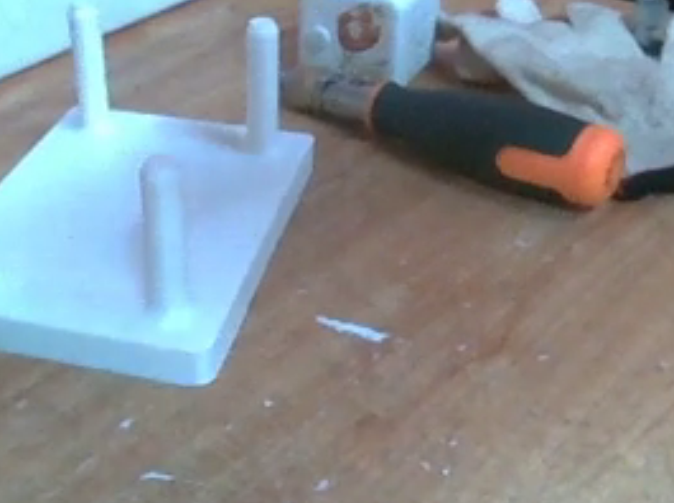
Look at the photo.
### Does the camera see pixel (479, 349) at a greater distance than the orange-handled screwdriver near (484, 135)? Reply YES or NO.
NO.

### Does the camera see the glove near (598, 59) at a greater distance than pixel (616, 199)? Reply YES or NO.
YES.

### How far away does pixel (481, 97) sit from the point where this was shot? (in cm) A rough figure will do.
About 46 cm from the camera.

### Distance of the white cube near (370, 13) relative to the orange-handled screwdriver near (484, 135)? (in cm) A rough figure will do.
roughly 10 cm

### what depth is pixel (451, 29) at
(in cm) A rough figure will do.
Its depth is about 54 cm.

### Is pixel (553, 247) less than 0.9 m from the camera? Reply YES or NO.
YES.

